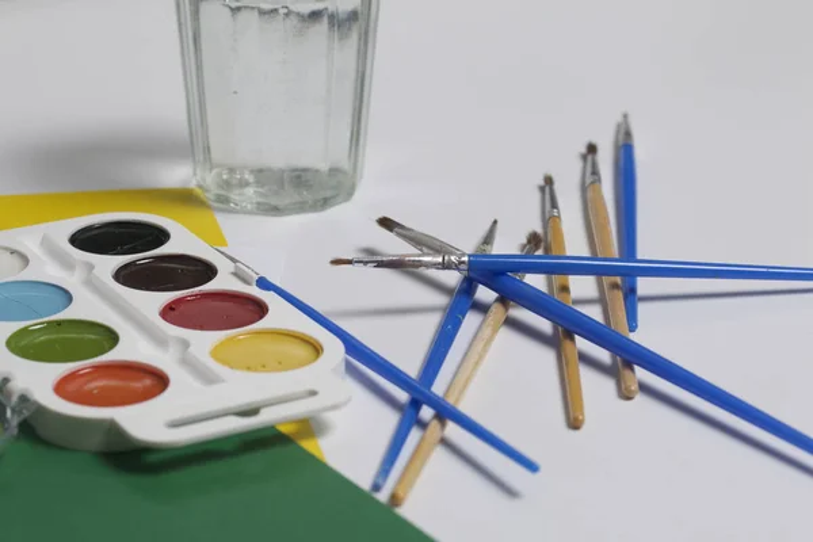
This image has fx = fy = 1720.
(1) Could you tell me how long the metal ferrule at x=415, y=262 is in the real world?
[A] 3 cm [B] 2 cm
Solution: [A]
(2) How long would the dark red paint pan be if I held it up to a ruler (cm)? No need to be exact.
Solution: 3 cm.
(3) If I'm looking through this camera, how far away is the metal ferrule at x=415, y=262?
[A] 98 cm [B] 52 cm
Solution: [B]
